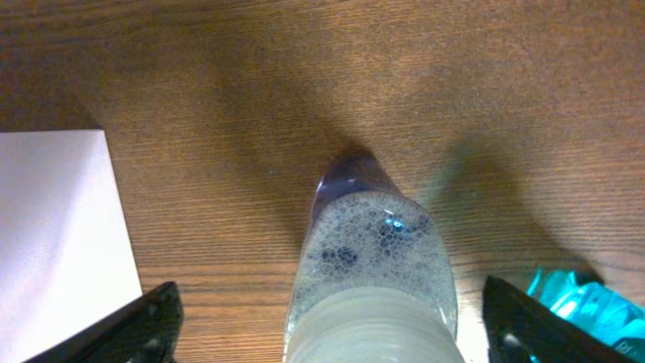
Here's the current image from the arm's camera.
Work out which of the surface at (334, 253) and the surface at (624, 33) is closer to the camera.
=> The surface at (334, 253) is the nearer one.
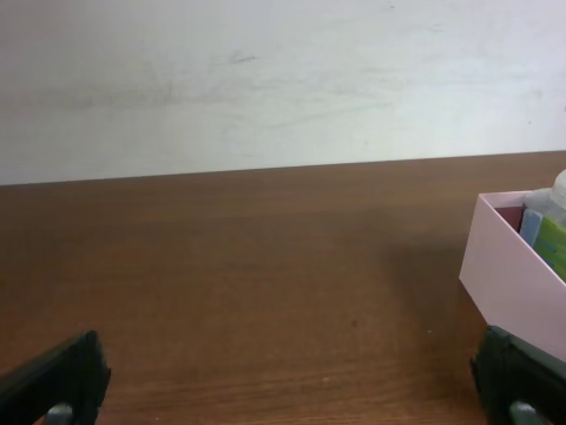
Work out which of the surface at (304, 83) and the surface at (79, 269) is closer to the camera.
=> The surface at (79, 269) is the nearer one.
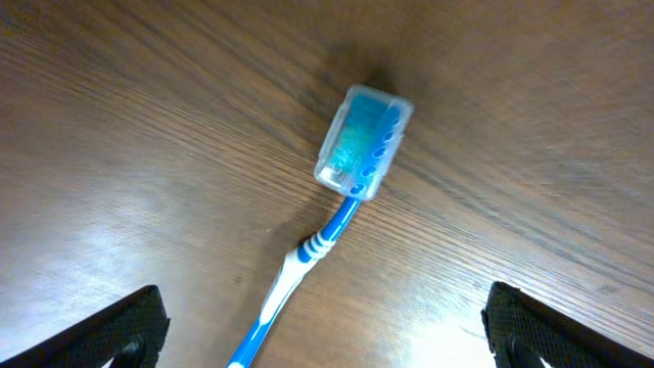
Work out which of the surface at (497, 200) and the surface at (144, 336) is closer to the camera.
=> The surface at (144, 336) is the nearer one.
